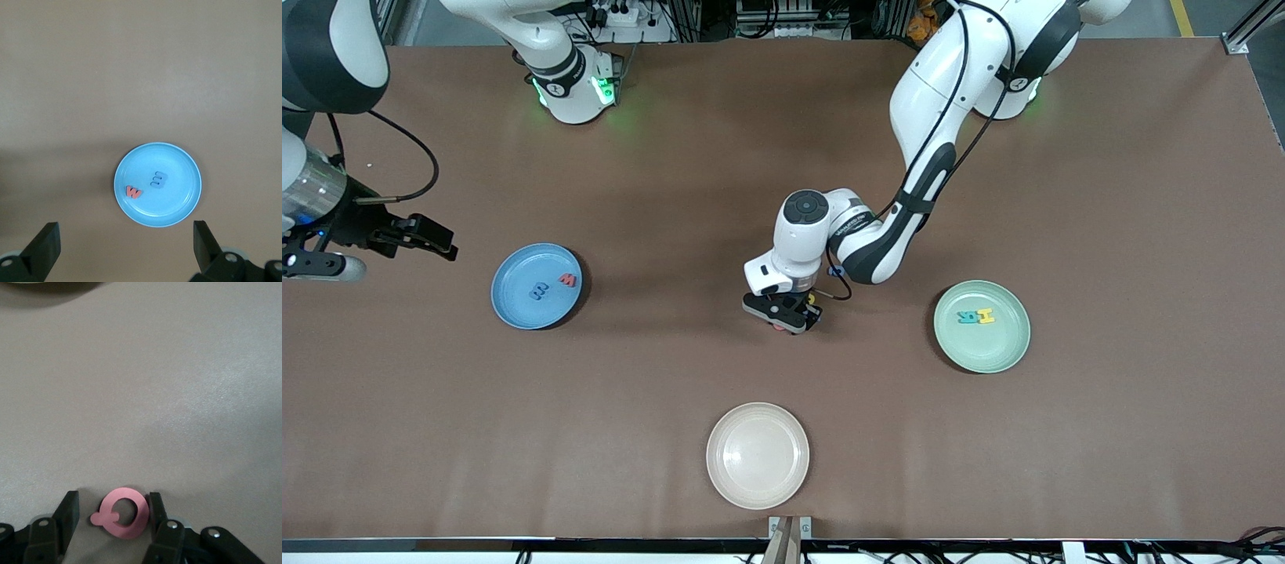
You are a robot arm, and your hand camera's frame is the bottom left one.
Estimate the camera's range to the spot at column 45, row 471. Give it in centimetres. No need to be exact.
16 cm
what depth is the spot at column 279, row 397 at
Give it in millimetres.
174 mm
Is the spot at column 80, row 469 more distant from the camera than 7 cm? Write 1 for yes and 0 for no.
1
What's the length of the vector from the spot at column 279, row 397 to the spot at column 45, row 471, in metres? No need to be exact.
0.18 m
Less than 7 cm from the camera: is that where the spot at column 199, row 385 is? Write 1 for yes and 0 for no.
0
